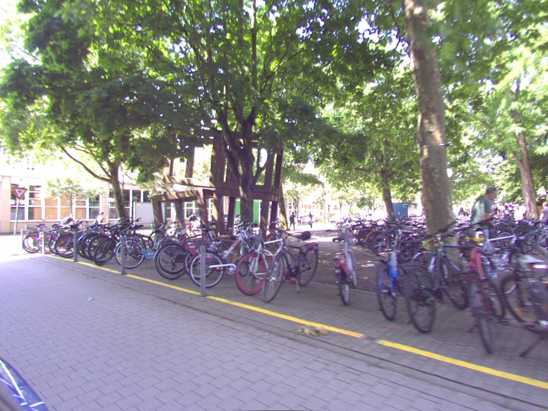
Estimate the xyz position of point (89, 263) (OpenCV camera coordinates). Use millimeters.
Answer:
(-4898, 1502, 9158)

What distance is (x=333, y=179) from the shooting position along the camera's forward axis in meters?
34.0

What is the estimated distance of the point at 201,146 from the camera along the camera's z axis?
732 cm

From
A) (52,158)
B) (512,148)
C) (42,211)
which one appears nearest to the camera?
(52,158)

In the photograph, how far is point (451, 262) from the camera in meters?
5.54

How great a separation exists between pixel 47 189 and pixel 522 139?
1354 inches

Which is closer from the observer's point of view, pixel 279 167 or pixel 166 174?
pixel 166 174

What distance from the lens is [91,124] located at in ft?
24.8

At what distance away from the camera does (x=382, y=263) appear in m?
8.85

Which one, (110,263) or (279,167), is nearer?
(110,263)

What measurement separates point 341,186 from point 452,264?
31.6 meters

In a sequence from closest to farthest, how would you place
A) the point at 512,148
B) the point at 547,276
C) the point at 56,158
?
the point at 547,276
the point at 56,158
the point at 512,148

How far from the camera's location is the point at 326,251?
12304 millimetres

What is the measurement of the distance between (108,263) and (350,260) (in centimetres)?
651

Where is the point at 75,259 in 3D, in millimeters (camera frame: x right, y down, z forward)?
(-5551, 1461, 9668)

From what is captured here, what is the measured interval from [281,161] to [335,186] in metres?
22.9

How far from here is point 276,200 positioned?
14.7 m

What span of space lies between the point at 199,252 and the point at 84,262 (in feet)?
15.0

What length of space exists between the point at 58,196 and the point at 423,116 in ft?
92.4

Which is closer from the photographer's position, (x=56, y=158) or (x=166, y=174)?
(x=166, y=174)

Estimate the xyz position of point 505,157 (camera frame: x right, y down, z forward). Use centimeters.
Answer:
(1487, -299, 2164)

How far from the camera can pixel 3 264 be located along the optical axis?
986 centimetres

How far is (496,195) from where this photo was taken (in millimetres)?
6862
